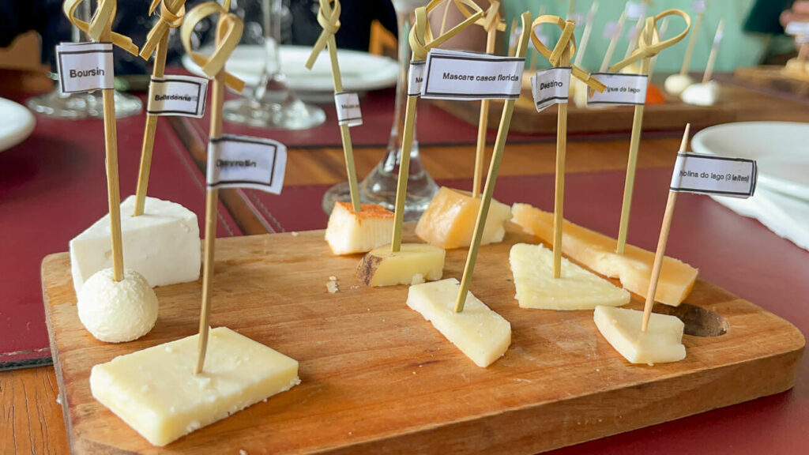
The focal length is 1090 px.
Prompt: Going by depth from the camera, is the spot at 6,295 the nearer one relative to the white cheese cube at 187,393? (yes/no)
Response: no

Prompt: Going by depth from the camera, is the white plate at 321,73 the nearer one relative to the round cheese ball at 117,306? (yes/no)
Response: no

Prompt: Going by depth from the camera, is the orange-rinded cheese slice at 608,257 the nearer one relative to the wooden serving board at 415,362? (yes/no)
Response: no

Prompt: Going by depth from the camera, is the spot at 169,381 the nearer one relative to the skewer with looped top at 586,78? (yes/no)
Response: yes

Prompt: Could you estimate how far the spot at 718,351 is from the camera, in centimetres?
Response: 41.1 centimetres

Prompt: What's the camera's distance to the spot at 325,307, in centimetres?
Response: 41.8 centimetres

